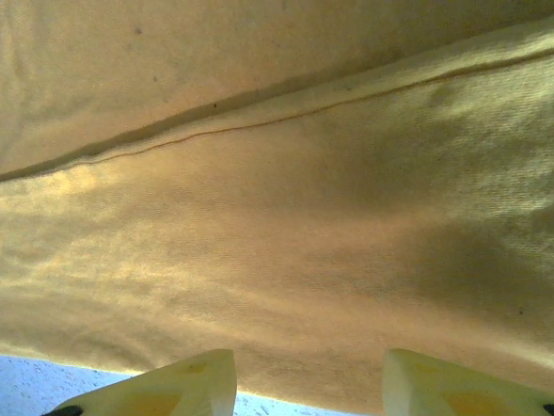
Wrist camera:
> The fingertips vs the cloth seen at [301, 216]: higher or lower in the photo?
Lower
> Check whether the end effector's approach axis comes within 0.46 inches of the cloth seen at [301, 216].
Nope
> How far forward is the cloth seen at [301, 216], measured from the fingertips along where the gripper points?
1.6 inches
